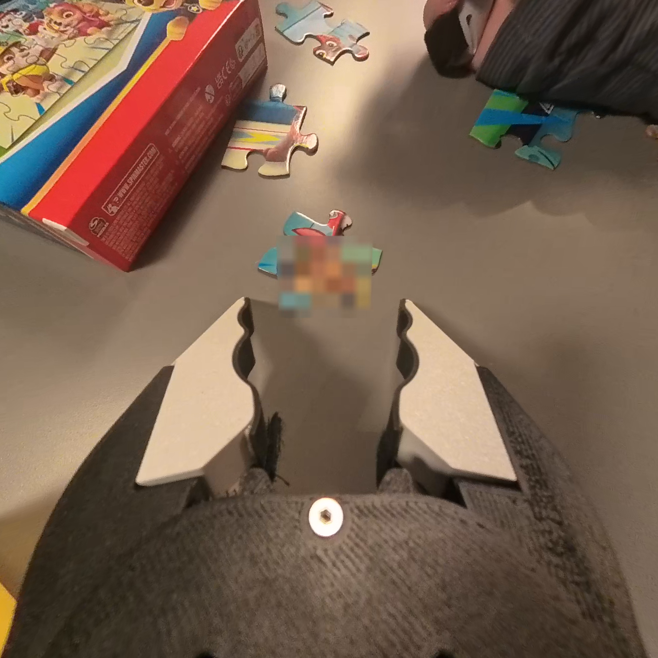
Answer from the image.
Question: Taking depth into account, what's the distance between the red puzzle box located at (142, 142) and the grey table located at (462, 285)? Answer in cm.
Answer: 18.2 centimetres

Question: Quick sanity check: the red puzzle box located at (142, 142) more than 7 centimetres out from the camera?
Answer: Yes

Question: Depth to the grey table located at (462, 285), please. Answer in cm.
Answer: 15.7 centimetres from the camera.

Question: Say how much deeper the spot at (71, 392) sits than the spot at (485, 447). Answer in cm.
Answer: Something like 7.1 centimetres.

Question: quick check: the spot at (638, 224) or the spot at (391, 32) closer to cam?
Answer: The spot at (638, 224) is closer.

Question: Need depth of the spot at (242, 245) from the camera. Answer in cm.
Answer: Its depth is about 16.1 centimetres.

